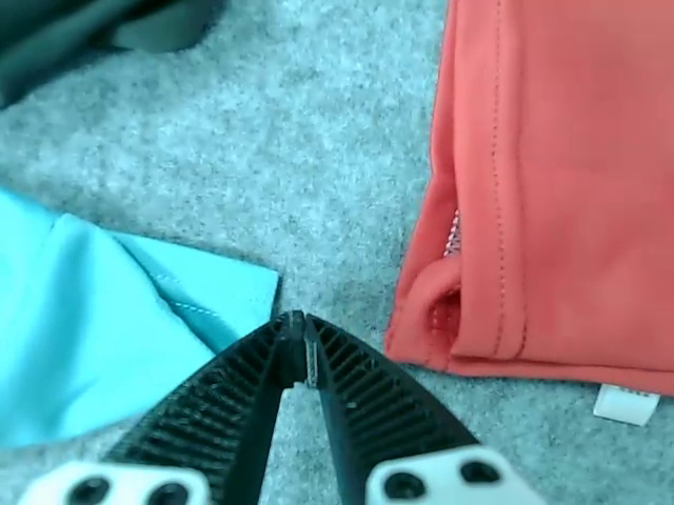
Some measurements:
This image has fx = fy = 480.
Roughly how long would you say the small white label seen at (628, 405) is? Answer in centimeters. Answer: 1.6
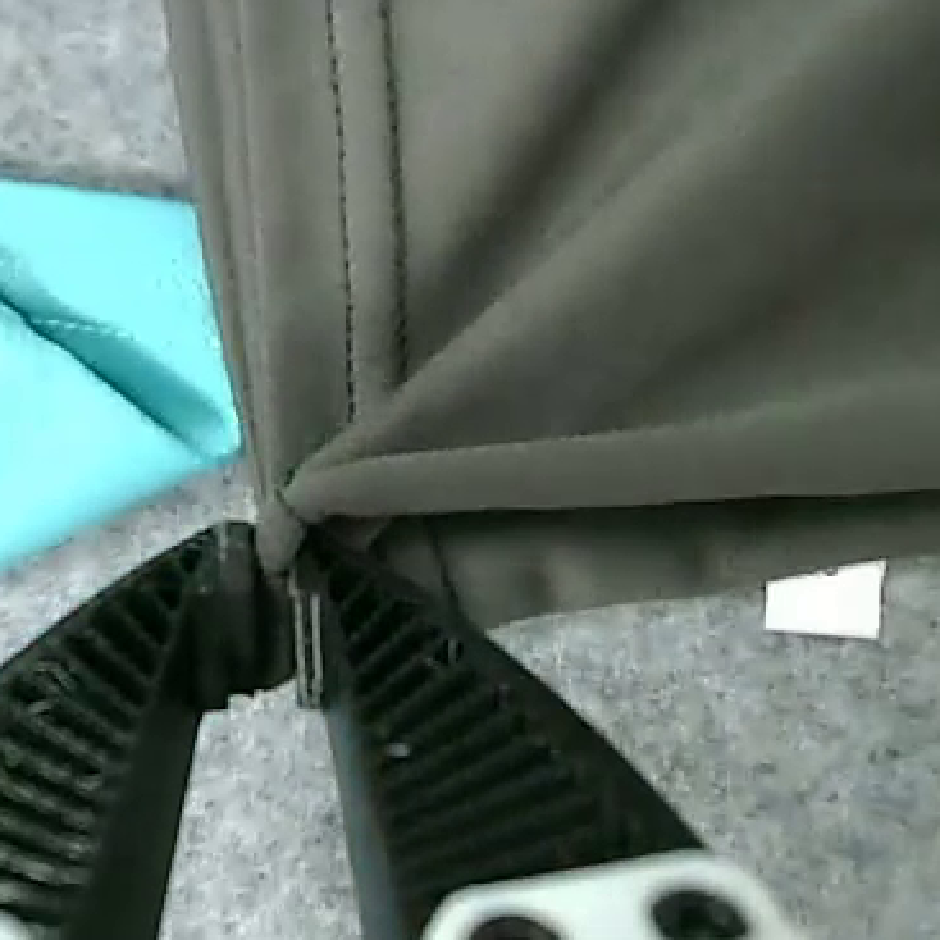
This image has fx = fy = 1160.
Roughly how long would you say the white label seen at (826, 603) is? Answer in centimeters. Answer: 1.4
